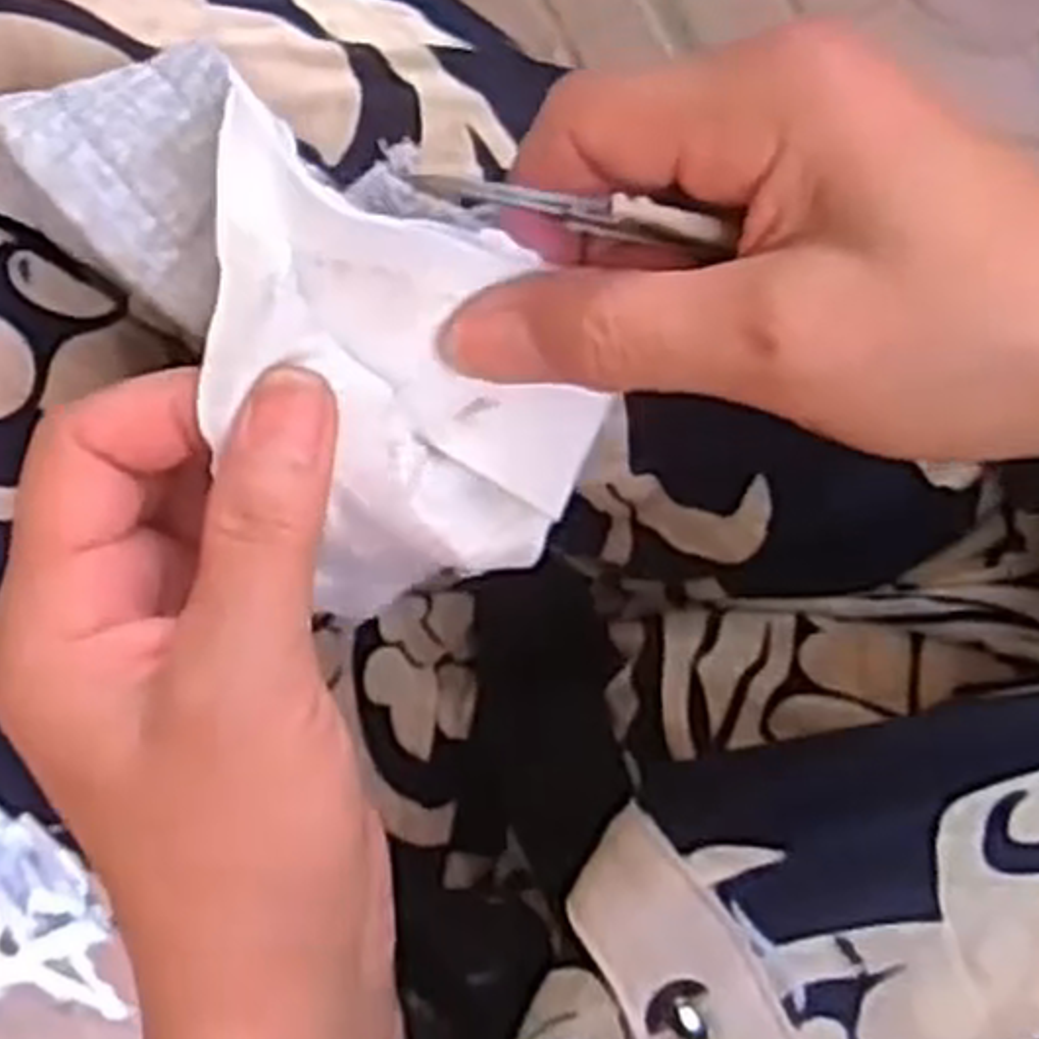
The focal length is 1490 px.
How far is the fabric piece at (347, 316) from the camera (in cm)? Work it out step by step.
Edges: (133, 67), (533, 566)
Physical size ~ 12.4 cm
Size in pixels = sqrt((533 - 133)**2 + (566 - 67)**2) = 640 px
Distance = focal length * physical size / size in pixels = 1490 * 12.4 / 640 = 28.9 cm
